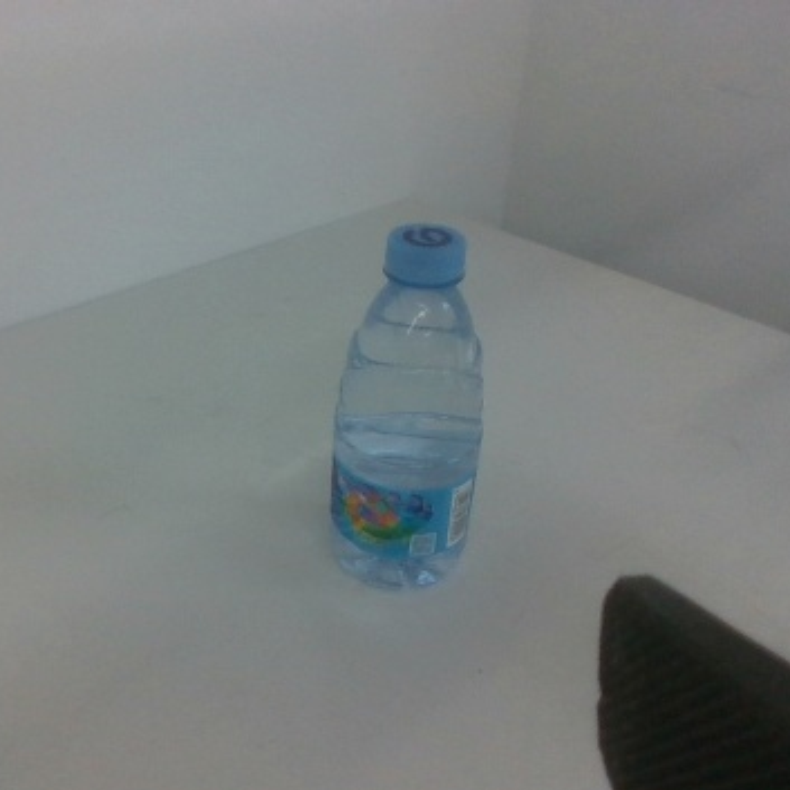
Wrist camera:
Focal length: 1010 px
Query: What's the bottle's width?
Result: 6.0 cm
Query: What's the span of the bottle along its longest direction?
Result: 17.0 cm
